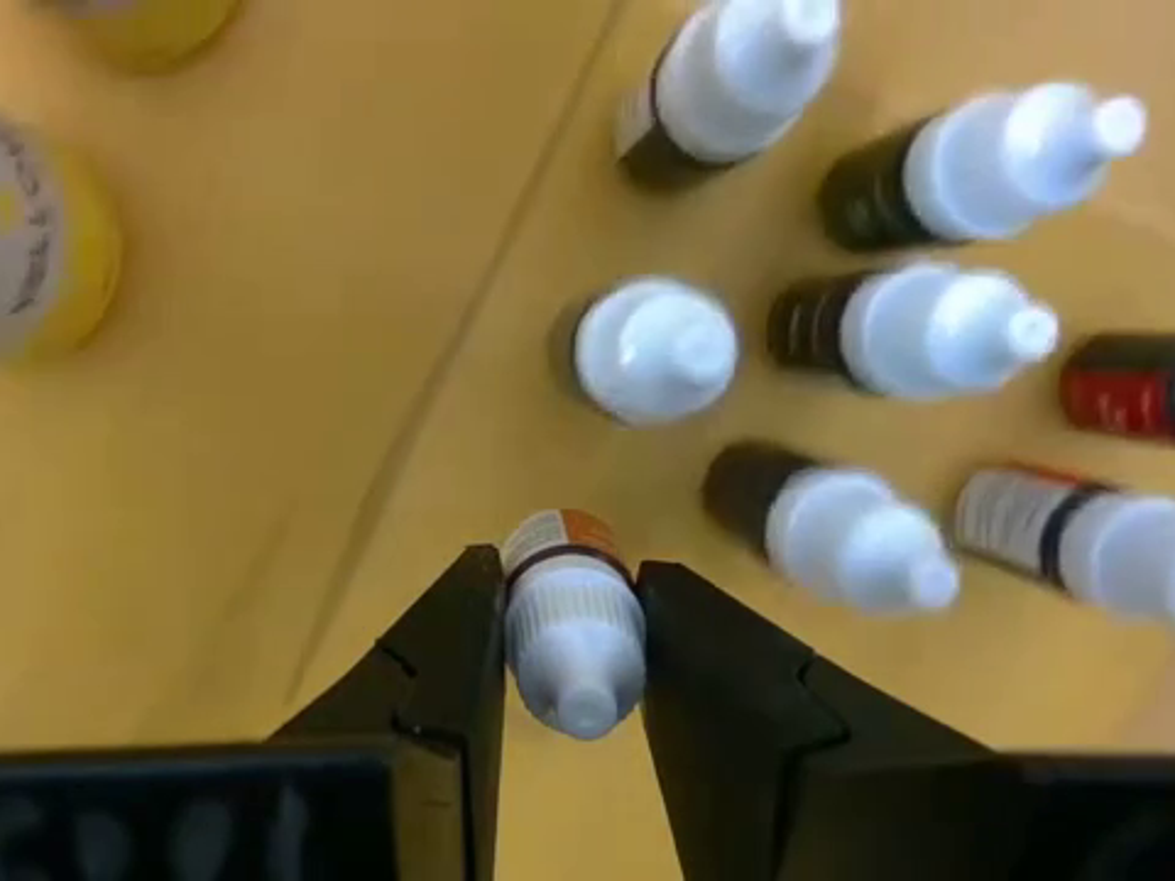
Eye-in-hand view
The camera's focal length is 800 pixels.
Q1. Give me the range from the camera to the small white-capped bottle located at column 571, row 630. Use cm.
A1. 8.9

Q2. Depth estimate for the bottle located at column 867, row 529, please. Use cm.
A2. 9.5

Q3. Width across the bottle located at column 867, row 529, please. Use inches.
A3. 0.7

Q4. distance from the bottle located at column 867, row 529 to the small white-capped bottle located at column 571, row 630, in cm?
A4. 3.8

